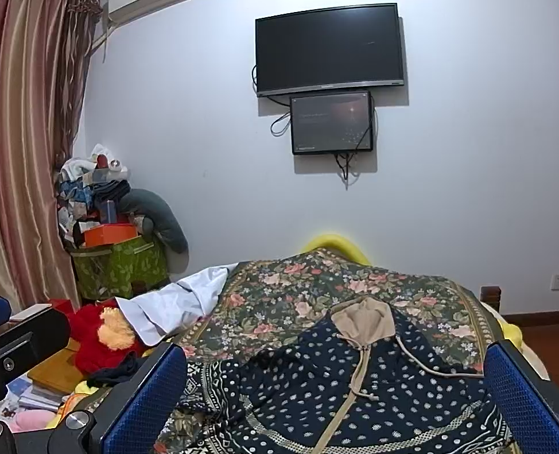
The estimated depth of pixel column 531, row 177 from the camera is 1.44 m.
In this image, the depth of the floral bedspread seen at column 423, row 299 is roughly 0.83 m.
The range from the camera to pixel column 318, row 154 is 1.73 m.
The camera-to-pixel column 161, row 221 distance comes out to 1.95 m.
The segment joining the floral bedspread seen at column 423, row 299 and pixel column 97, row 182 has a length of 1.83 m.
